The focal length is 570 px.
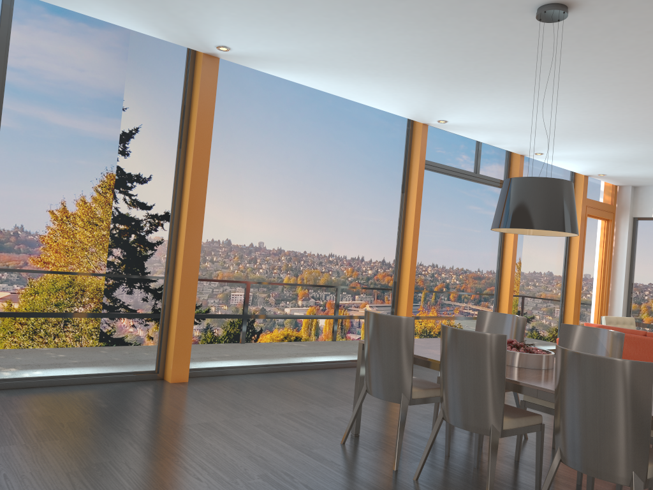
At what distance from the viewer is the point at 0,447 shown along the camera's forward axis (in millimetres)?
3377

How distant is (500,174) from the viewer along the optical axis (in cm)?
871

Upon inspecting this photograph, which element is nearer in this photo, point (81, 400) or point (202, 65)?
point (81, 400)

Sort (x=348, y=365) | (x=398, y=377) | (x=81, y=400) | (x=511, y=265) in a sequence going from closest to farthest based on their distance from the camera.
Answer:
(x=398, y=377)
(x=81, y=400)
(x=348, y=365)
(x=511, y=265)

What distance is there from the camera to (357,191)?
6.92 m

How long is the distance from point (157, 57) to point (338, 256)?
2966 millimetres

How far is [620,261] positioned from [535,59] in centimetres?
709

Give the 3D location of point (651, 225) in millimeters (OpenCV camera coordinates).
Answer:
(5961, -266, 10375)

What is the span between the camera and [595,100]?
576cm

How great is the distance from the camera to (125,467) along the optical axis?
10.7 ft

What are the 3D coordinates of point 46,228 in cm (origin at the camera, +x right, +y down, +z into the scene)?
(-237, -10, 479)

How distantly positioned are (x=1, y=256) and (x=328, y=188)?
344 cm

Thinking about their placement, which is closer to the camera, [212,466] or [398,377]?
[212,466]

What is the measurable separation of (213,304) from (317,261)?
4.53 ft

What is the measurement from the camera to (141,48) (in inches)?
206

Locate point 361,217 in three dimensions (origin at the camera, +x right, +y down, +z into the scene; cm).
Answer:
(44, -27, 698)

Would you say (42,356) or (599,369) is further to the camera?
(42,356)

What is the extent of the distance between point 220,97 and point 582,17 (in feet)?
11.1

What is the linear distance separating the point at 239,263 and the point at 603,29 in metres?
3.89

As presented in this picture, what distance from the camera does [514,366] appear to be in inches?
144

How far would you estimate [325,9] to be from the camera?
13.8 feet

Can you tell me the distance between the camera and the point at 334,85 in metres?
6.07

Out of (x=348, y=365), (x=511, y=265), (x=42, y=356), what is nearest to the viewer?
(x=42, y=356)
